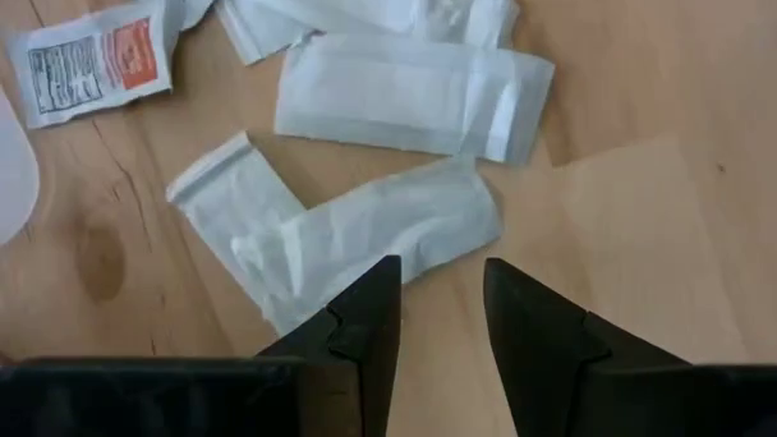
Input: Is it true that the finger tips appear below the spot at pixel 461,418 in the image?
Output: no
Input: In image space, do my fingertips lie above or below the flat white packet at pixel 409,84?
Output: below
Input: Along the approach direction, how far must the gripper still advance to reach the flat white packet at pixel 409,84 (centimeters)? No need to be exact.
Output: 4 centimeters
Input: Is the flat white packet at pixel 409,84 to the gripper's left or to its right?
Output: left
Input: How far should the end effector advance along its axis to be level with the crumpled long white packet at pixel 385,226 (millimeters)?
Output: 24 millimeters
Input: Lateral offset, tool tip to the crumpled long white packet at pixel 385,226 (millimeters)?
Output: 19 millimeters to the left
